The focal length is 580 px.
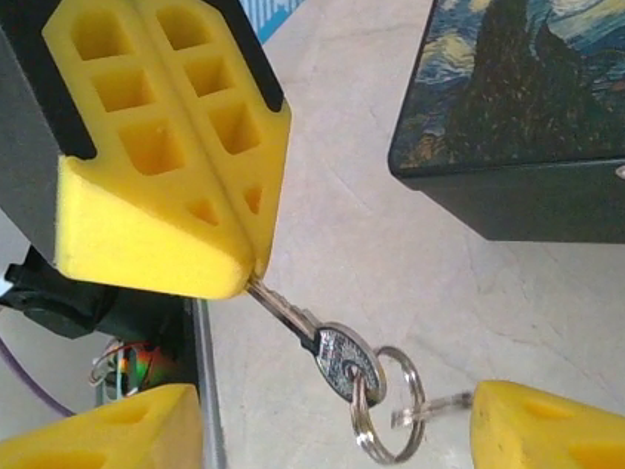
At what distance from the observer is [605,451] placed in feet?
0.23

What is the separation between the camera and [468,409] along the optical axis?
30.0cm

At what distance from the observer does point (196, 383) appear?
0.47 meters

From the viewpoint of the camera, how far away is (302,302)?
423 millimetres

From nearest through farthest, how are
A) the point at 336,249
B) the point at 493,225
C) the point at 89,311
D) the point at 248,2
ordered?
the point at 493,225
the point at 336,249
the point at 89,311
the point at 248,2

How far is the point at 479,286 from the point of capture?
1.060 feet

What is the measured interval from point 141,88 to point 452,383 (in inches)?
9.93

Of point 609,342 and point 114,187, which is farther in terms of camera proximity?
point 609,342

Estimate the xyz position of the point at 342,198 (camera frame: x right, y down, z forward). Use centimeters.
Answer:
(2.3, -2.7, 43.8)

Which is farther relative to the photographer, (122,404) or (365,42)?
(365,42)

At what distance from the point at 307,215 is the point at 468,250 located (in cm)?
15.9

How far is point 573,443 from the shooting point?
0.232ft

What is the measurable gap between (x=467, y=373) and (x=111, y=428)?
0.849ft

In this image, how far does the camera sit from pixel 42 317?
456mm

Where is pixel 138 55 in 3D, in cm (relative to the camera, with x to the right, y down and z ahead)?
(-3.3, -3.4, 10.9)

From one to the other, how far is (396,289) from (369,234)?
0.170ft

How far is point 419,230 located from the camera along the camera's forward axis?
14.61 inches

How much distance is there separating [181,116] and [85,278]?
0.04 metres

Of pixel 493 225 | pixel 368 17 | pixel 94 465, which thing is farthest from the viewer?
pixel 368 17

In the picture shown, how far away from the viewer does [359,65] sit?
0.49 m

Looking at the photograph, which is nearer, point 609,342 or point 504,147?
point 504,147

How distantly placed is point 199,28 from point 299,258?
13.04 inches

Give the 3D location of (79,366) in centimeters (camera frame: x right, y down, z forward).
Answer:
(-25.1, 14.1, 64.2)
